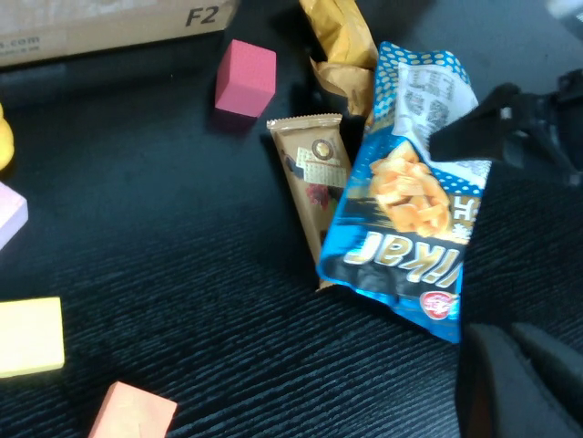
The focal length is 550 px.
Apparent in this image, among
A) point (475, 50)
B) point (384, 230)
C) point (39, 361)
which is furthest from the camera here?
point (475, 50)

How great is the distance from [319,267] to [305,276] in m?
0.023

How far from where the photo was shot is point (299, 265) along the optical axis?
405 millimetres

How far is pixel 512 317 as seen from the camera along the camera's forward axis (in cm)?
46.2

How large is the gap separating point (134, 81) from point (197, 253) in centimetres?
14.0

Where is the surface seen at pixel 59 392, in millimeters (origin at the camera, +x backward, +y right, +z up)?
(-319, -131, -96)

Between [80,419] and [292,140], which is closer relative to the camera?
[80,419]

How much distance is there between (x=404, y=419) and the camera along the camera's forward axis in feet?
1.287

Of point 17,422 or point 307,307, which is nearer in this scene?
point 17,422

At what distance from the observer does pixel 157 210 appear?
0.380 m

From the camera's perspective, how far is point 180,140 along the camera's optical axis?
16.03 inches

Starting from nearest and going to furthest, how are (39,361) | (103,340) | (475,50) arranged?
(39,361) → (103,340) → (475,50)

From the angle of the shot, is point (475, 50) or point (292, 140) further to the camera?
point (475, 50)

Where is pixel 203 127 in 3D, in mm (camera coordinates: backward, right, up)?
(-419, -65, 75)

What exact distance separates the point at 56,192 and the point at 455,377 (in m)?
0.315

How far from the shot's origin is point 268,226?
0.407 metres

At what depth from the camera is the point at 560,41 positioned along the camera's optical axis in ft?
2.076

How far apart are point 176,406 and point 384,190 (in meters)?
0.198

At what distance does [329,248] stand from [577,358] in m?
0.288

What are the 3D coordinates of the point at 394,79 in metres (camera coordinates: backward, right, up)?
(-0.445, 0.086, 0.118)

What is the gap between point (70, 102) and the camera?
0.386 m

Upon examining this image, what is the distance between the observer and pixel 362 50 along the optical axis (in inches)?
18.71

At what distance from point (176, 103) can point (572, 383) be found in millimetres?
374
